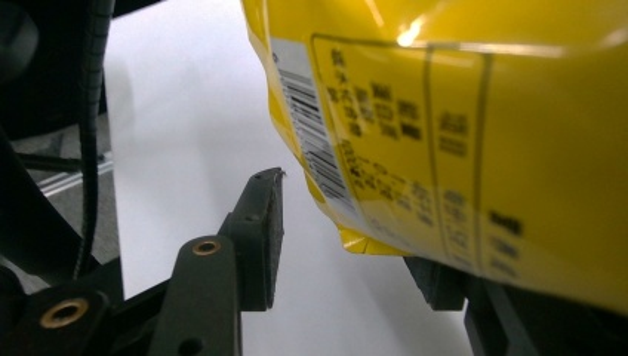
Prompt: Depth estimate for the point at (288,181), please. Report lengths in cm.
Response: 18.8 cm

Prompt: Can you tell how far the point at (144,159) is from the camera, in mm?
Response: 218 mm

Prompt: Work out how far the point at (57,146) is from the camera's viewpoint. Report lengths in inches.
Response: 46.0 in

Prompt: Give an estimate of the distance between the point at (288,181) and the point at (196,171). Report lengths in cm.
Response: 6.3 cm

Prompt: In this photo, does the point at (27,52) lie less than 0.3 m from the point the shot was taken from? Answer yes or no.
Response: yes

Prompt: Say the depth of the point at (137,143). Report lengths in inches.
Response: 9.0 in

